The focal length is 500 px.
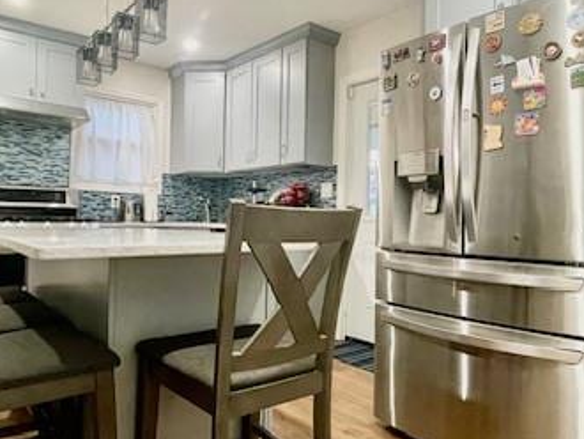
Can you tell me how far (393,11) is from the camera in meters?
3.56

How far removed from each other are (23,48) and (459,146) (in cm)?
341

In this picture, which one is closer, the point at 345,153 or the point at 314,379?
the point at 314,379

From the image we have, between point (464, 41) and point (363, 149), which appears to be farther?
point (363, 149)

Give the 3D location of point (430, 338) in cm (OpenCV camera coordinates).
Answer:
(57, 49, 207)

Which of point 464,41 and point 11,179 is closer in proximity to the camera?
point 464,41

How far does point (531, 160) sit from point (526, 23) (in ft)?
1.60

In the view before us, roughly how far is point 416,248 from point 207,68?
3246mm

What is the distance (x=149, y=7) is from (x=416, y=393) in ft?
6.58

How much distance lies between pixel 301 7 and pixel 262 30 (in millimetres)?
524

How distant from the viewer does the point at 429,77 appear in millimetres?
2118

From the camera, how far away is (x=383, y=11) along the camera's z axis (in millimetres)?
3574

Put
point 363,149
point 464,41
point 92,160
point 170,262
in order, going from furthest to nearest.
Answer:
1. point 92,160
2. point 363,149
3. point 464,41
4. point 170,262

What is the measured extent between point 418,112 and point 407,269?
68cm

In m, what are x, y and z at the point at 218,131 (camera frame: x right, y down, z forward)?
(-0.68, -0.81, 4.61)

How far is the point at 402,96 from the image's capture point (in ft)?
7.32

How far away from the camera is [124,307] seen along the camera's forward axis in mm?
1525

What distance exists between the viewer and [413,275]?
2.15 m

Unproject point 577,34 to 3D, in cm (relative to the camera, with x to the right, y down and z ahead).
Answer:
(96, -62, 171)

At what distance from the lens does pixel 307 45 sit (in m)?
3.88

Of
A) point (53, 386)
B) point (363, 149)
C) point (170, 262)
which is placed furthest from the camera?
point (363, 149)

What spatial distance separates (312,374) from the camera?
1408mm

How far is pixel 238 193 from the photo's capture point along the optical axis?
4.98 m
